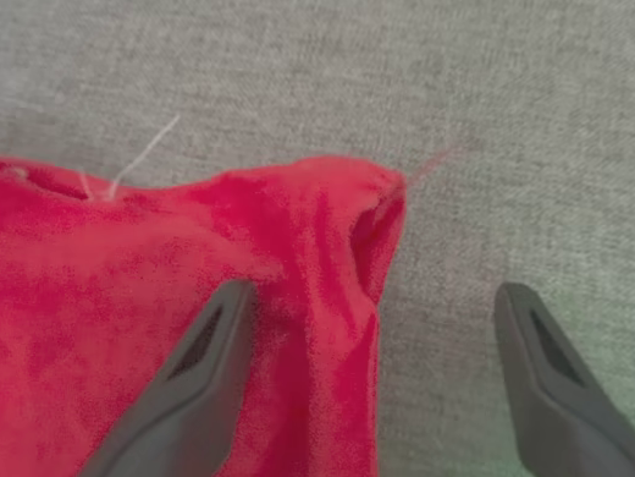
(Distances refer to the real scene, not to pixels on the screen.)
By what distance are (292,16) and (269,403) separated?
8.2cm

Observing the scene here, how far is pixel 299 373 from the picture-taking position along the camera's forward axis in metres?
0.10

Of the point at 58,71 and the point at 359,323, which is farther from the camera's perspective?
the point at 58,71

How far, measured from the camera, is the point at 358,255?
0.10 metres

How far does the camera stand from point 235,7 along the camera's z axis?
5.29 inches

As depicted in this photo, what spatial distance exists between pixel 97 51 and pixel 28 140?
0.079ft

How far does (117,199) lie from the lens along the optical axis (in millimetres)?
115

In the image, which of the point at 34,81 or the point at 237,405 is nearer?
the point at 237,405

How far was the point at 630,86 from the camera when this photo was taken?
4.66 inches

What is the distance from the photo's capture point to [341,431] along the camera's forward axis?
97 mm

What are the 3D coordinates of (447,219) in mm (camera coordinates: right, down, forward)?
(25, -4, 114)

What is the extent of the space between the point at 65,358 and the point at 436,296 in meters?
0.07

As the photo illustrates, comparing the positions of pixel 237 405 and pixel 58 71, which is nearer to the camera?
pixel 237 405

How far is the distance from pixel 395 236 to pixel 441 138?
2.4cm

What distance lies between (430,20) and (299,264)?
0.06 metres

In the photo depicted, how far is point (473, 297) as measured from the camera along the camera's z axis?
0.11 metres

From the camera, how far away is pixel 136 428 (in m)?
0.08

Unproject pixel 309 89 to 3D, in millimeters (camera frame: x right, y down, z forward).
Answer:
(-2, -31, 125)

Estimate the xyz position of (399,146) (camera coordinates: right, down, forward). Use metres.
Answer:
(0.017, -0.018, 0.119)

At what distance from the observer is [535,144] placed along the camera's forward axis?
116 millimetres

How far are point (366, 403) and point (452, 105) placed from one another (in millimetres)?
61
